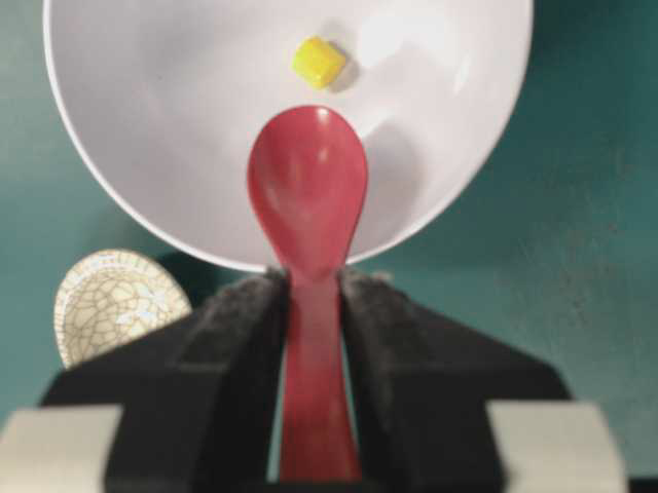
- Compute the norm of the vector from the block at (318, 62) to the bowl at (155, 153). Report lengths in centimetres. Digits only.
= 6.7
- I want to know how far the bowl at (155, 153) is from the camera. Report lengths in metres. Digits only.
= 0.241
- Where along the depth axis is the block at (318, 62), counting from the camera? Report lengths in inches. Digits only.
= 9.6
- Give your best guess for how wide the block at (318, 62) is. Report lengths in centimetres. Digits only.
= 1.7
